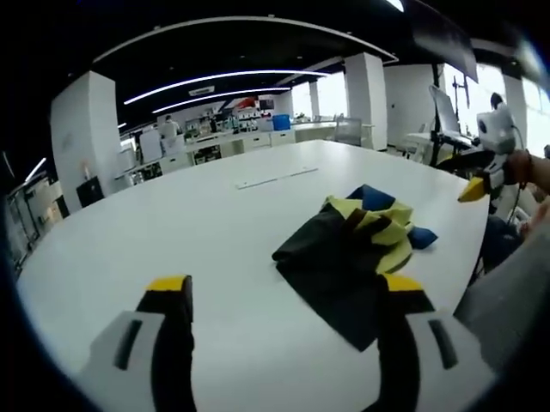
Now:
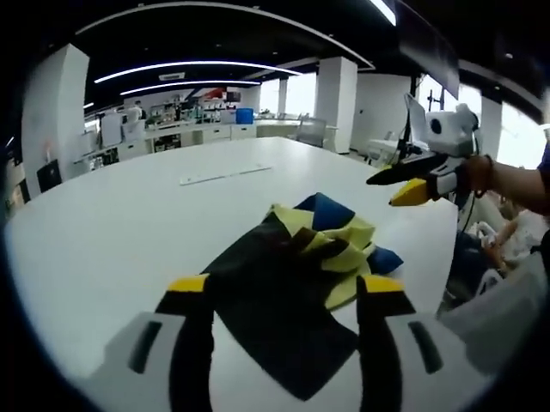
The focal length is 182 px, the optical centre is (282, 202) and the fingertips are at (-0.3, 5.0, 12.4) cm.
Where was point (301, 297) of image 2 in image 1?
[356, 266]
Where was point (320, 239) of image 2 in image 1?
[370, 217]
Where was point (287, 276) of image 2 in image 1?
[345, 250]
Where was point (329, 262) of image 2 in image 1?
[377, 236]
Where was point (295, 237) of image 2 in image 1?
[348, 219]
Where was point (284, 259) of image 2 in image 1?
[341, 237]
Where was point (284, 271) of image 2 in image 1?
[342, 246]
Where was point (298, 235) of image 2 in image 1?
[351, 216]
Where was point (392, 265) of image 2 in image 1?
[428, 240]
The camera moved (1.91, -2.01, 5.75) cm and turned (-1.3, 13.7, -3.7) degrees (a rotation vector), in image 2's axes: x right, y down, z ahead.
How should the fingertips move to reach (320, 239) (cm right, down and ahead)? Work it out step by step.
Same point in image 1: (370, 217)
Lens distortion: small
Without the rotation = (370, 217) rotated by (1.3, -13.7, 3.7) degrees = (320, 216)
Shift in y = 216 - 239 = -23 px
Pixels from centre = 216 - 202 = 14 px
Depth = (focal length × move down - pixels from centre × move ahead) / shift = (182 × (-2.01) - 14 × 5.75) / (-23) = (-365.82 - 80.5) / (-23) = -446.32 / (-23) = 19.4 cm
Right of the camera ≈ 4.2 cm
Down from the camera ≈ 4.1 cm
Offset = (right, down, depth) - fingertips = (4.2, 4.1, 19.4) - (-0.3, 5.0, 12.4) = (4.5, -0.9, 7.0) cm
If I closed now, would that point be between the fingertips? no
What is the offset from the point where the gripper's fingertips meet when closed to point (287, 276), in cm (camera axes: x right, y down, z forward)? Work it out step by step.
Same point in image 1: (345, 250)
Lens distortion: small
Without the rotation = (345, 250) rotated by (1.3, -13.7, 3.7) degrees = (296, 246)
Shift in y = 246 - 276 = -30 px
Pixels from centre = 246 - 202 = 44 px
Depth = (focal length × move down - pixels from centre × move ahead) / shift = (182 × (-2.01) - 44 × 5.75) / (-30) = (-365.82 - 253) / (-30) = -618.82 / (-30) = 20.6 cm
Right of the camera ≈ 0.5 cm
Down from the camera ≈ 9.0 cm
Offset = (right, down, depth) - fingertips = (0.5, 9.0, 20.6) - (-0.3, 5.0, 12.4) = (0.8, 4.0, 8.2) cm
If I closed now, would that point be between the fingertips? no
